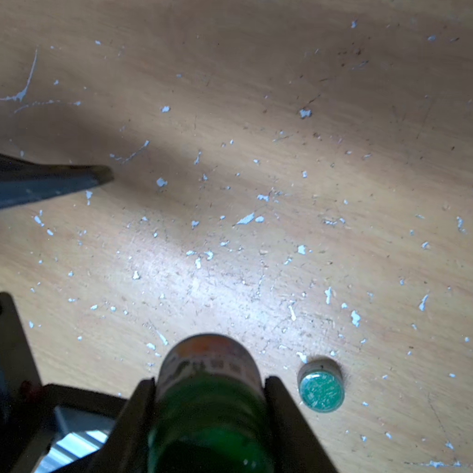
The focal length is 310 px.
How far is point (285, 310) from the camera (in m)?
0.240
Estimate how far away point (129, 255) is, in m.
0.266
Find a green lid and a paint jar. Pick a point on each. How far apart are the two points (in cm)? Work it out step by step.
Green lid: pixel (320, 387), depth ≈ 23.3 cm
Paint jar: pixel (209, 441), depth ≈ 7.1 cm
Difference in the image plane ≈ 11.2 cm
Depth difference = 23.3 − 7.1 = 16.2 cm
Straight-line distance = √(difference in the image plane² + depth difference²) = √(11.2² + 16.2²) = 19.7 cm
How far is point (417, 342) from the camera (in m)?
0.221
